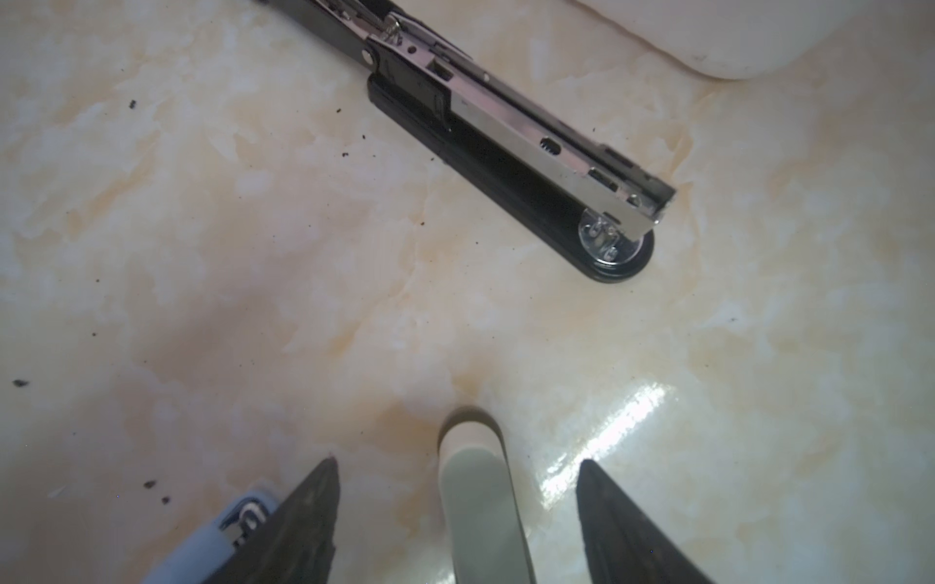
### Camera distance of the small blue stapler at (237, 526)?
12.0cm

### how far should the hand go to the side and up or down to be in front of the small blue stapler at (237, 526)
Left: 7.9cm, then down: 3.8cm

